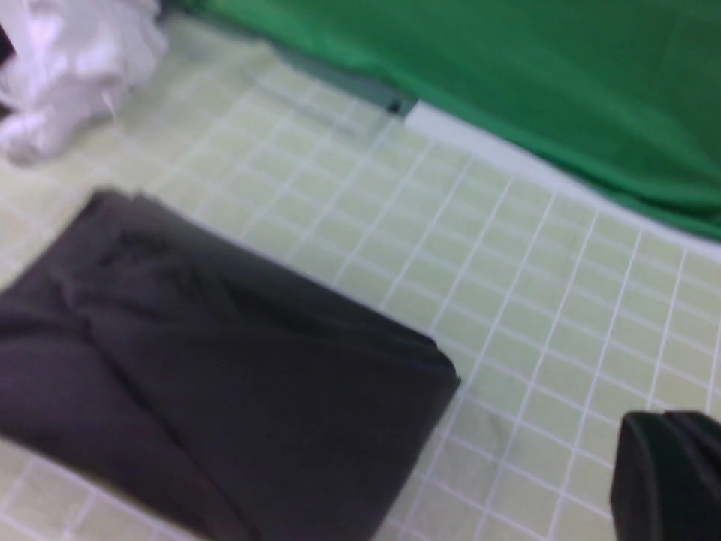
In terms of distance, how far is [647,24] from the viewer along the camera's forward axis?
616mm

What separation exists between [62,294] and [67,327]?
0.098ft

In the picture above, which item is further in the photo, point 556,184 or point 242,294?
point 556,184

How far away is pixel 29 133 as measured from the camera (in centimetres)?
63.6

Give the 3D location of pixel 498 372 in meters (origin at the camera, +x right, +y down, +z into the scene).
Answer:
(0.113, 0.084, 0.551)

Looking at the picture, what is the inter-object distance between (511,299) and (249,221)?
242 mm

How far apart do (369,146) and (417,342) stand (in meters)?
0.236

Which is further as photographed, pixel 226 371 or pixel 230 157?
pixel 230 157

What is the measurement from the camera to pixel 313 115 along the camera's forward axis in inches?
27.64

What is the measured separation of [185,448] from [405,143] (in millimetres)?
375

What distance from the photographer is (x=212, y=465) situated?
45.9cm

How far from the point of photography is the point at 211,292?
547 millimetres

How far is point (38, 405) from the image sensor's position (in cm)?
48.4

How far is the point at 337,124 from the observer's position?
2.294 ft

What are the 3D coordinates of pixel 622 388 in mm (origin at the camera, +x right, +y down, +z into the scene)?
(219, 99, 553)

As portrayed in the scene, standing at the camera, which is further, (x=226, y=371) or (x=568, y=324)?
(x=568, y=324)

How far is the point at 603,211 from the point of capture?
675mm

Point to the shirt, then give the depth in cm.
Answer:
(189, 376), 49.2 cm
